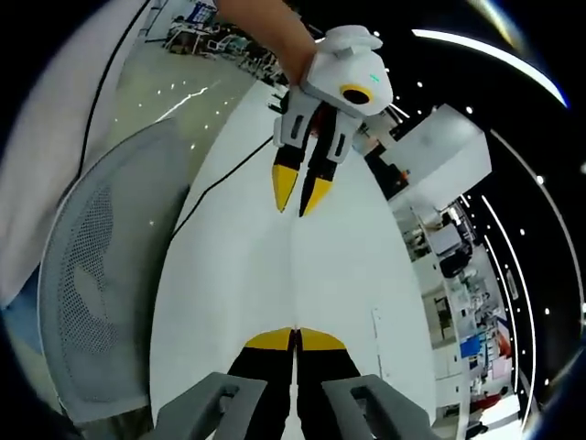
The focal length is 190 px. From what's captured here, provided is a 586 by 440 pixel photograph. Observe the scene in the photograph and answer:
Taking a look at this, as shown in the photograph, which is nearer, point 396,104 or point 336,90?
point 336,90

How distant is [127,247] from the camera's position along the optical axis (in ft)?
0.653

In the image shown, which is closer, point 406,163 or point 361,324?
point 361,324

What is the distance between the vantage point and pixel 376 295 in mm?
610

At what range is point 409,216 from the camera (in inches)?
110.81

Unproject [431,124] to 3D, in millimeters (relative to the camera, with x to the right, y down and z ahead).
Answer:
(2347, -1897, 2266)

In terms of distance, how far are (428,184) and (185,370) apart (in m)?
3.172

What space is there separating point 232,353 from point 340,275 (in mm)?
365

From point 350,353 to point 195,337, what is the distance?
0.365 meters

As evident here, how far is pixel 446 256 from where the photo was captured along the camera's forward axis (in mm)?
1994

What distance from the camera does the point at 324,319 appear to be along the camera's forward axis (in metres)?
0.417

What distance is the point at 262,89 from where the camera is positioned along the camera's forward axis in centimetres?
104.3

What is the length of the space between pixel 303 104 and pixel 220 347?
0.346 m

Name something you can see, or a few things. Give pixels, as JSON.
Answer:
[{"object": "black cable", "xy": [221, 181]}, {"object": "grey mesh chair", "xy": [92, 276]}]

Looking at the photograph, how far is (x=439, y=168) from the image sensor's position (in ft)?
6.766

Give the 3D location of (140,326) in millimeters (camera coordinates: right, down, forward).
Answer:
(-224, 133, 192)

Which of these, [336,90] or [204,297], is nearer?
[336,90]

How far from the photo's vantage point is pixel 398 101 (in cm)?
409.2
